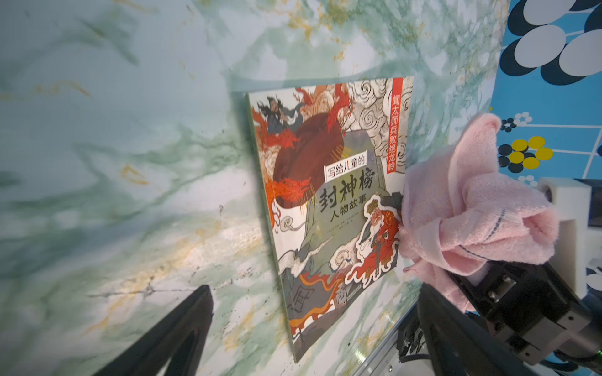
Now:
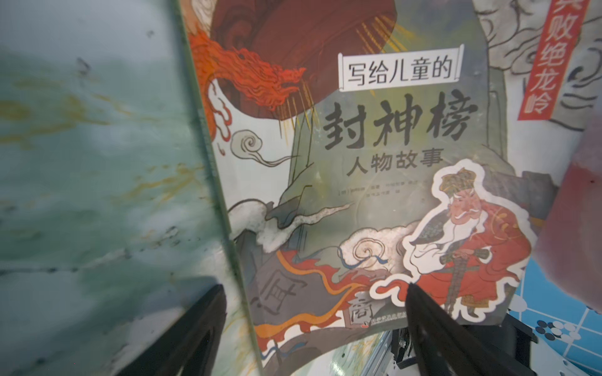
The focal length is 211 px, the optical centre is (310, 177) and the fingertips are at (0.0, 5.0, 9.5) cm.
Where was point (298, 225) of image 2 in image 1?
[310, 256]
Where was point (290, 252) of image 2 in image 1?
[306, 273]
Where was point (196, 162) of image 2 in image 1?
[261, 234]
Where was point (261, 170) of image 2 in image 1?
[292, 234]
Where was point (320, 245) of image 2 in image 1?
[320, 264]
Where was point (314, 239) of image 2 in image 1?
[317, 262]
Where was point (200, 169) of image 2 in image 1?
[263, 237]
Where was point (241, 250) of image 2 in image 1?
[284, 280]
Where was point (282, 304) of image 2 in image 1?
[302, 305]
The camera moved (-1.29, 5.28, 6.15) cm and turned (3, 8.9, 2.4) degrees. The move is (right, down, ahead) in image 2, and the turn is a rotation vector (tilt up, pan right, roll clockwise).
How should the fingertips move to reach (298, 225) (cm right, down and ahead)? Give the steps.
Match in image 1: (310, 256)
Lens distortion: small, but non-square pixels can throw off triangulation
Depth by eye ≈ 10.1 cm
Right of the camera = (x - centre x) · depth / focal length = (298 - 310) · 10.1 / 211 = -0.6 cm
Down from the camera = (y - centre y) · depth / focal length = (225 - 177) · 10.1 / 211 = 2.3 cm
Offset = (right, down, depth) - fingertips = (-0.6, 2.3, 10.1) - (0.0, 5.0, 9.5) = (-0.6, -2.7, 0.6) cm
Is that point where the fingertips would close? no
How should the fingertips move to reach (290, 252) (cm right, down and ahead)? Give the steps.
Match in image 1: (306, 273)
Lens distortion: small, but non-square pixels can throw off triangulation
Depth by eye ≈ 10.5 cm
Right of the camera ≈ -1.0 cm
Down from the camera ≈ 3.5 cm
Offset = (right, down, depth) - fingertips = (-1.0, 3.5, 10.5) - (0.0, 5.0, 9.5) = (-1.0, -1.5, 1.0) cm
Is that point where the fingertips would close? no
